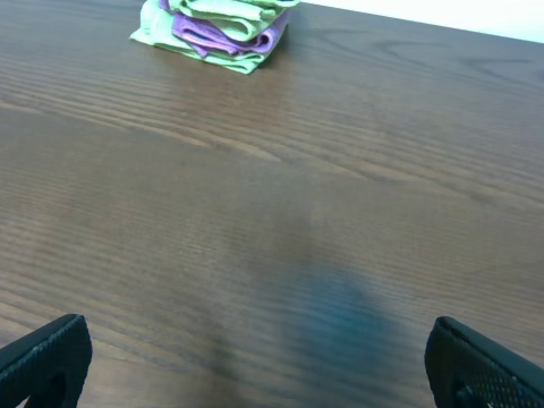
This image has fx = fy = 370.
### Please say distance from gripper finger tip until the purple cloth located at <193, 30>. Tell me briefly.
The distance separating the purple cloth located at <193, 30> from the fingertips is 0.354 m.

